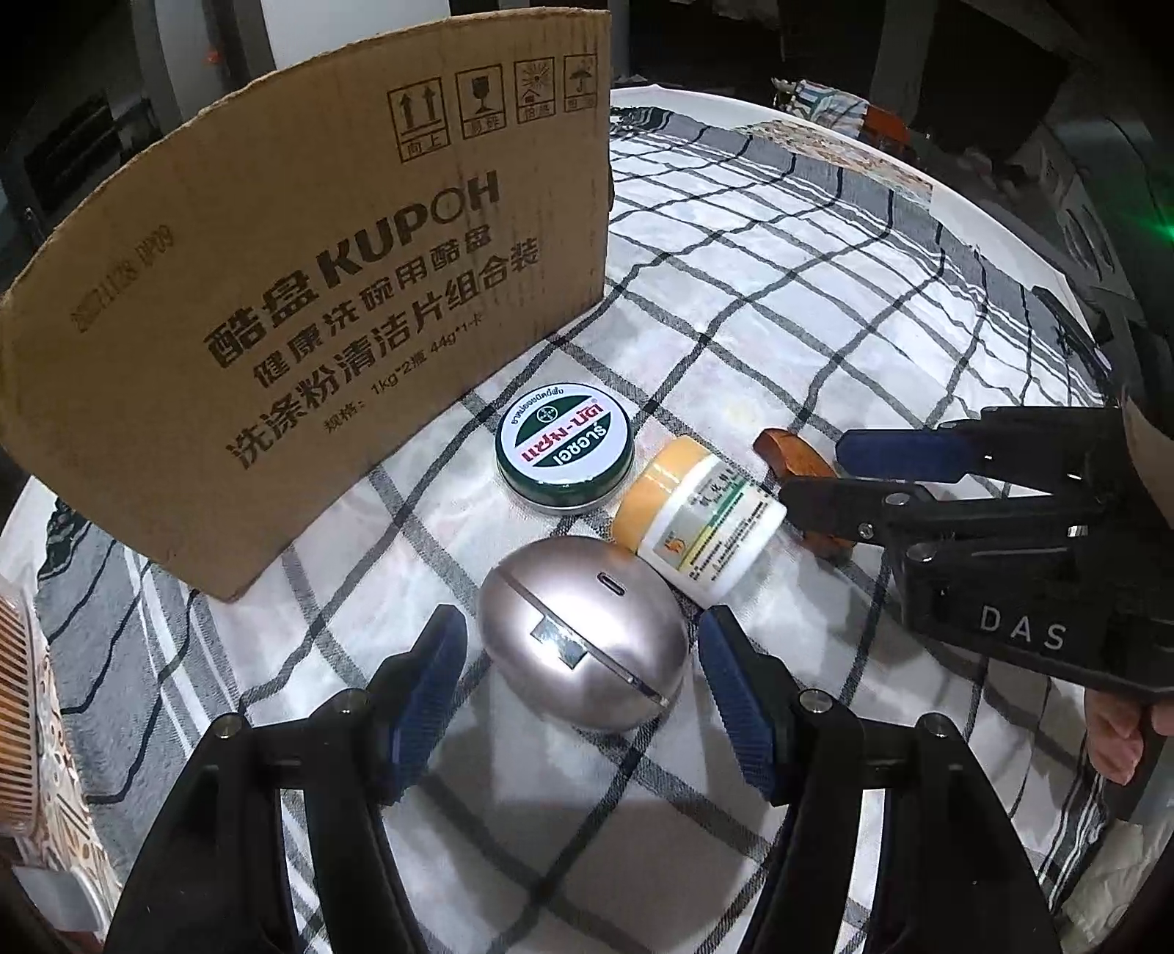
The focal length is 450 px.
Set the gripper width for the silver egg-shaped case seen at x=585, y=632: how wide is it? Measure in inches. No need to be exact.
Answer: 2 in
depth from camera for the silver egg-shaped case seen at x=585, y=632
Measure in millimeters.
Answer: 110 mm
